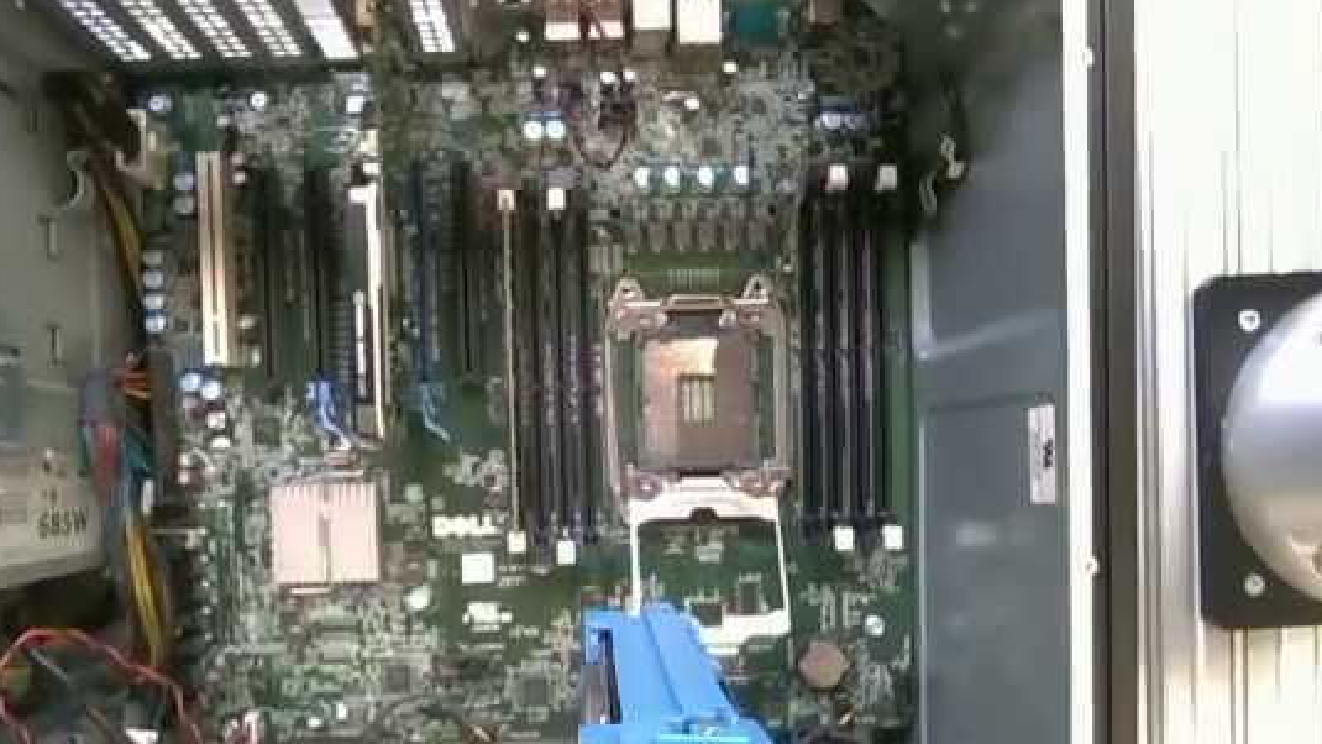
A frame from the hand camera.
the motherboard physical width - 32.3 centimeters.
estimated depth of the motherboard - 42.3 centimeters.
